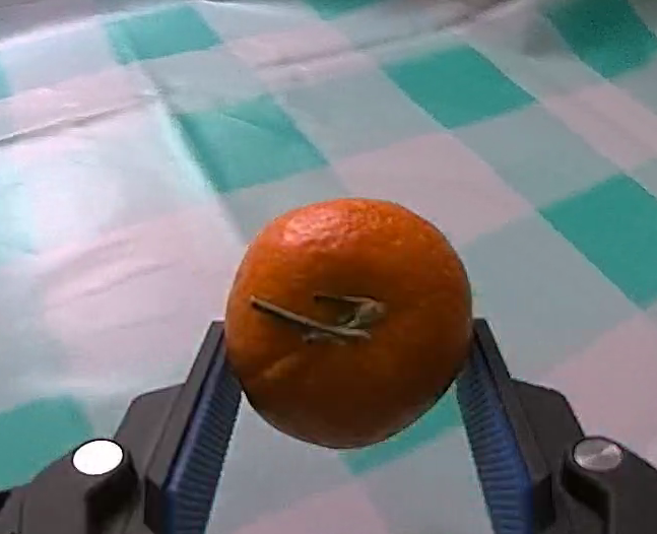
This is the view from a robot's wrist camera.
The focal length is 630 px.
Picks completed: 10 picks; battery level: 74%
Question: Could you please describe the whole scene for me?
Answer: A gripper with two dark jaws and blue ridged inner pads is holding an orange citrus fruit with a dry stem on top. Behind it is a slightly shiny, creased checked cloth in green, pale pink and greyish tones.

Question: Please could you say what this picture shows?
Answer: The picture shows an orange mandarin-like fruit between the two jaws of a gripper, above a checked cloth.

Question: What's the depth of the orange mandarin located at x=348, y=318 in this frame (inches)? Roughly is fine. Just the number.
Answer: 4

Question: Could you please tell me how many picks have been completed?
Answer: 10 picks have been completed.

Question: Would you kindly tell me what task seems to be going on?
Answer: Gripping a citrus fruit

